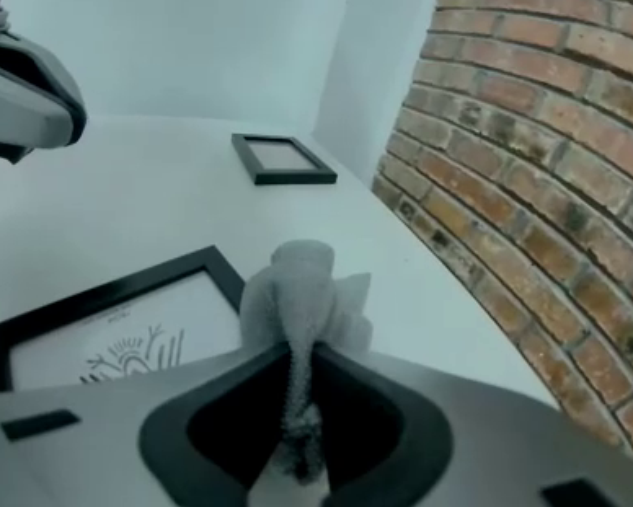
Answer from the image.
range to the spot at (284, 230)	216 mm
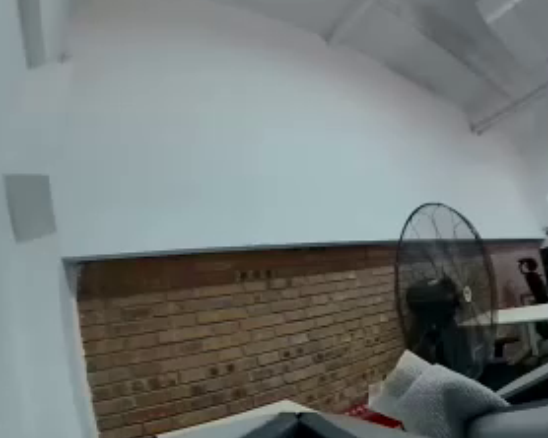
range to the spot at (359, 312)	1631 mm
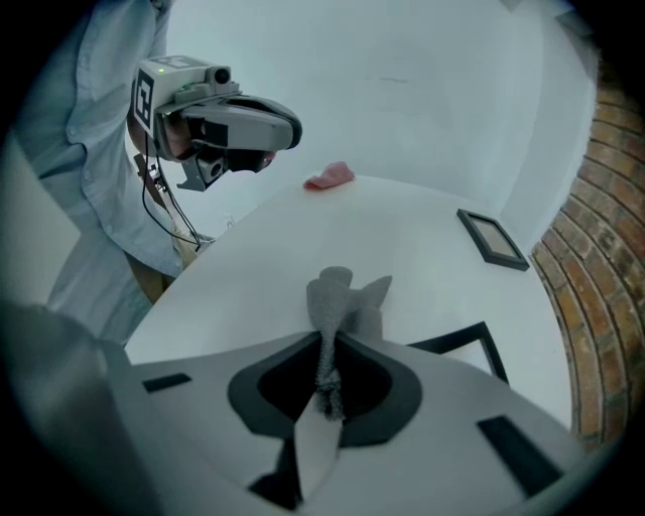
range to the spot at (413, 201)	312 mm
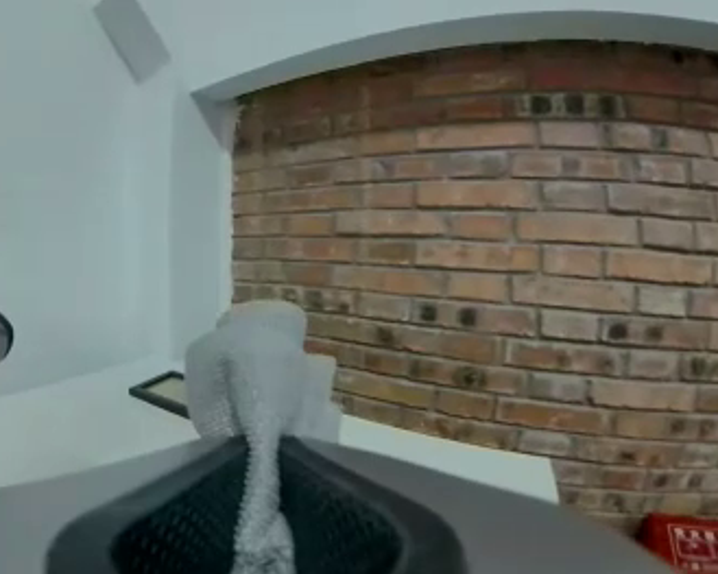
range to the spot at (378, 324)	729 mm
